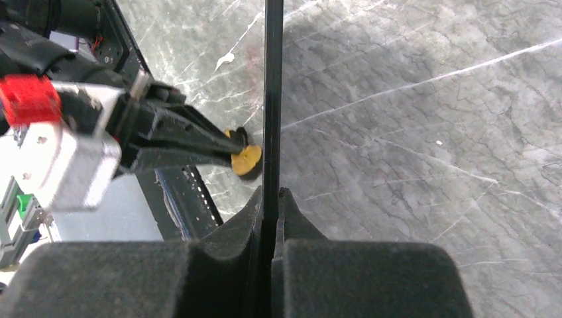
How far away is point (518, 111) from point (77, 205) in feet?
0.903

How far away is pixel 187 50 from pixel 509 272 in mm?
399

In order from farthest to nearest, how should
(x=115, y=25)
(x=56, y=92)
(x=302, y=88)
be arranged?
(x=115, y=25) > (x=302, y=88) > (x=56, y=92)

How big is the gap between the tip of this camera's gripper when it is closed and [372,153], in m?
0.131

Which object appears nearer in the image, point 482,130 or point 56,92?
point 56,92

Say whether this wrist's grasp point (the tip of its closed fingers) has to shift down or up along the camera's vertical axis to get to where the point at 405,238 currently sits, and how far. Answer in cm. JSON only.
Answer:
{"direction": "down", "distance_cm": 4.9}

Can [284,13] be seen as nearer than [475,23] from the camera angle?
No

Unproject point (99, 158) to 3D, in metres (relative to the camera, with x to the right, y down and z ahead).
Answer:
(-0.094, 0.000, 0.144)

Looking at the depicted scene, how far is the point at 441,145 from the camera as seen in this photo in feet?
0.722

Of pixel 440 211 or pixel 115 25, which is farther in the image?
pixel 115 25

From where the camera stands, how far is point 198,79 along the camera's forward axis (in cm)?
36.5

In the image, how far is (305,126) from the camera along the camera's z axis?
0.933 ft

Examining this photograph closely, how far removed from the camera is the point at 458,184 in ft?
0.707

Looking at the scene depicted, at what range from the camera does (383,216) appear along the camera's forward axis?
249 millimetres

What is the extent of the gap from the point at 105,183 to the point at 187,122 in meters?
0.085

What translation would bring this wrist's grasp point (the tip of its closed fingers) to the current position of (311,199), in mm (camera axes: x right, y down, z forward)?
(31, 23, 137)

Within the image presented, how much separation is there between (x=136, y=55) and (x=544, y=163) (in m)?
0.493

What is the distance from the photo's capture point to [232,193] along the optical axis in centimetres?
34.5

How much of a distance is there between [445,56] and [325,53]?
0.100 meters

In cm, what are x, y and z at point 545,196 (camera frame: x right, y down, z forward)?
(17.2, 2.6, 18.9)

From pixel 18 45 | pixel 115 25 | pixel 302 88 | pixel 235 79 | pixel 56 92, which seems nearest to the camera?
pixel 56 92

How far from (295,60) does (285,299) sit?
0.914 ft

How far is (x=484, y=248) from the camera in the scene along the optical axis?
0.209 meters

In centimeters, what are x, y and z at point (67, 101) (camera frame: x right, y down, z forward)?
(-10.7, -2.8, 13.9)

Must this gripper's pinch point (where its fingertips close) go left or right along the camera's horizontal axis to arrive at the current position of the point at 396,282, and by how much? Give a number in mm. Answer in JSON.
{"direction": "right", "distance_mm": 18}

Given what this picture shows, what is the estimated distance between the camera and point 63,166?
13.5cm

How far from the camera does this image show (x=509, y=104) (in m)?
0.195
